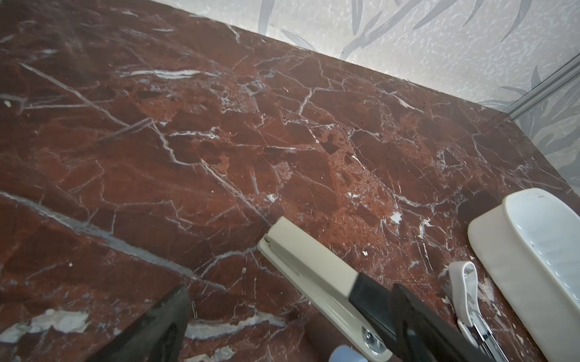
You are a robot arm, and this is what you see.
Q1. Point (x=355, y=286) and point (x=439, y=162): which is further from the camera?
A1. point (x=439, y=162)

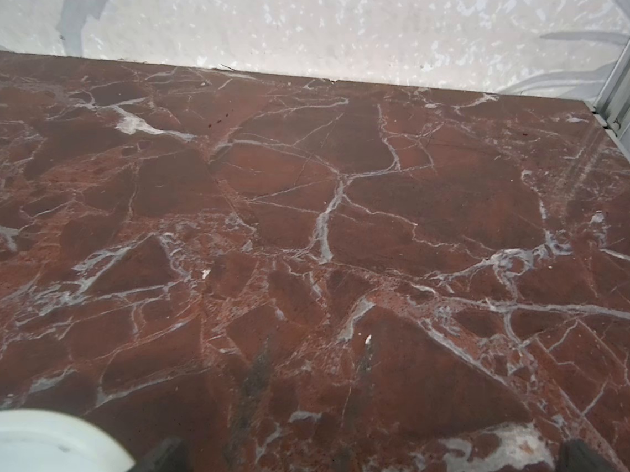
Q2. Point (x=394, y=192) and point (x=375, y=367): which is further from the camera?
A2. point (x=394, y=192)

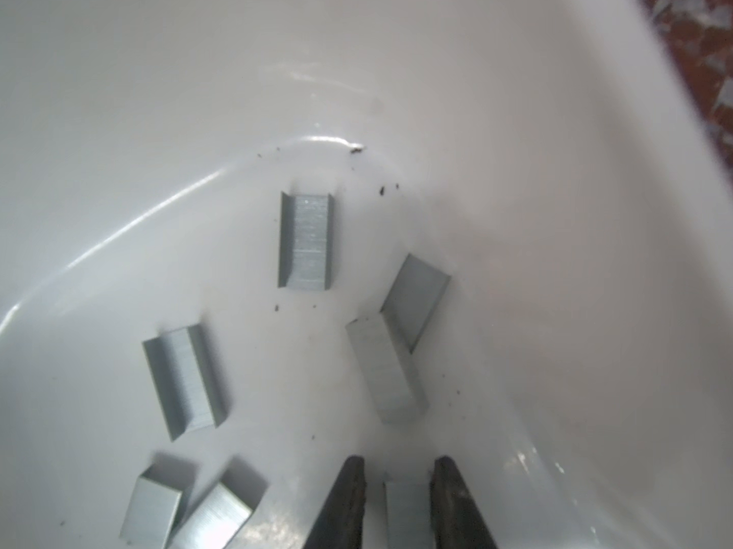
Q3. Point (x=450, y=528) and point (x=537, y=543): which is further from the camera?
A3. point (x=537, y=543)

